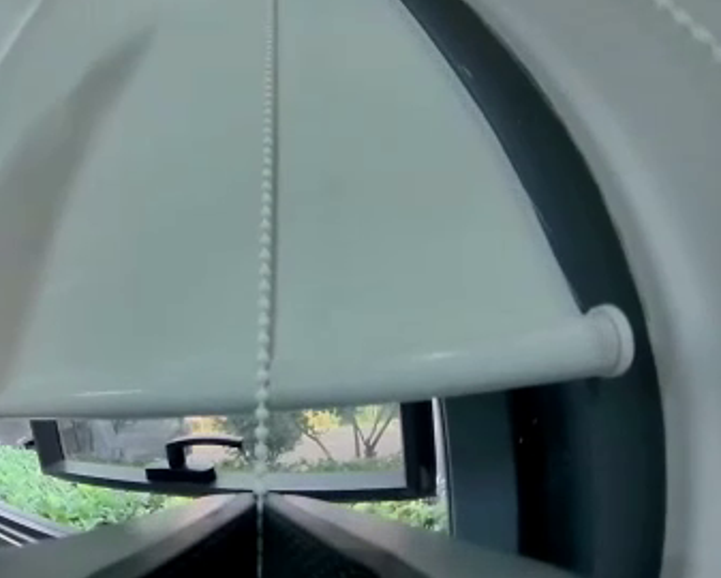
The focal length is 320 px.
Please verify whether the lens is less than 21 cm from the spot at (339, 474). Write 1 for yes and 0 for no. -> 0
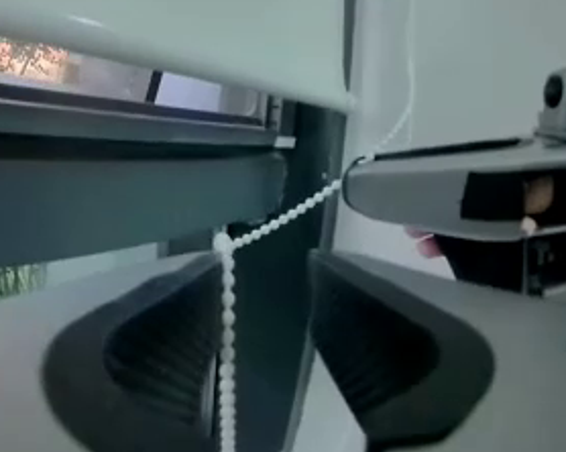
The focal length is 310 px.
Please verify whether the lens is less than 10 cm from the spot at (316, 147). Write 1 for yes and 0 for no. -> 0
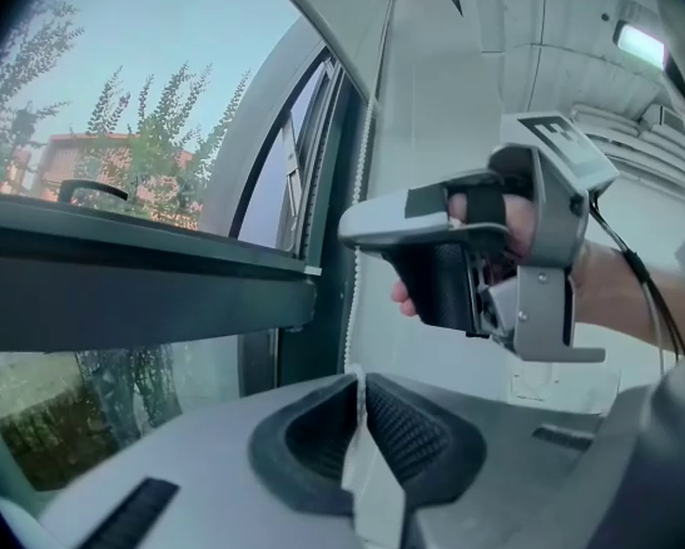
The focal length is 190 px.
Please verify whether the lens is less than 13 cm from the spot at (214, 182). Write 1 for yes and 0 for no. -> 0
